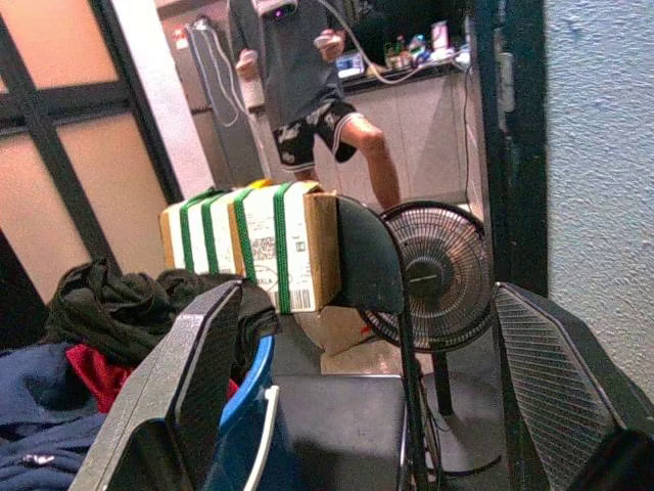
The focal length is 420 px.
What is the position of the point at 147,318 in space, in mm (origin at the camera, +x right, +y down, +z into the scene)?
(-211, 94, 490)

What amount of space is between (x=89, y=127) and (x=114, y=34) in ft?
0.855

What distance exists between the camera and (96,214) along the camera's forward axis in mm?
1056

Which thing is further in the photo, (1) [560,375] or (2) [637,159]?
(2) [637,159]

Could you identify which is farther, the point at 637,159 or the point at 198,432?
the point at 637,159

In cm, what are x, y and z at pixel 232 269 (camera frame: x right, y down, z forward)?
(-13.0, 4.2, 57.7)

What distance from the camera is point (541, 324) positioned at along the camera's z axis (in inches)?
3.46

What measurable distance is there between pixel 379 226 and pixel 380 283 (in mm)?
85

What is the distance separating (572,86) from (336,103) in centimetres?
121.6

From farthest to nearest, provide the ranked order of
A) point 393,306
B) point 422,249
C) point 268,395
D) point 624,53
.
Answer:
point 422,249 → point 393,306 → point 268,395 → point 624,53

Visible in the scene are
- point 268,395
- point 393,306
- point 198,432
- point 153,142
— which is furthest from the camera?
point 153,142

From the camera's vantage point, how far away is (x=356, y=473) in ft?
2.091

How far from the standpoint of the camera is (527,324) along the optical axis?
93 mm

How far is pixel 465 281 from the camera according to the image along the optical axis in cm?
85.2

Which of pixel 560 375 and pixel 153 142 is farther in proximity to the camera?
pixel 153 142

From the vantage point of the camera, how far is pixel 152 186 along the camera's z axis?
4.025 feet

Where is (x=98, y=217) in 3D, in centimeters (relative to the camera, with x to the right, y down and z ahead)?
(-58.4, -5.7, 106.1)

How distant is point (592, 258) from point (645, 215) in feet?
0.145

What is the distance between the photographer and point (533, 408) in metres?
0.090

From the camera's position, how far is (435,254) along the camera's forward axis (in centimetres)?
85.7

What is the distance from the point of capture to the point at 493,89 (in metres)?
0.294

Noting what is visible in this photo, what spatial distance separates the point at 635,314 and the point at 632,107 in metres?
0.156

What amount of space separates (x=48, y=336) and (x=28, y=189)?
0.571 meters
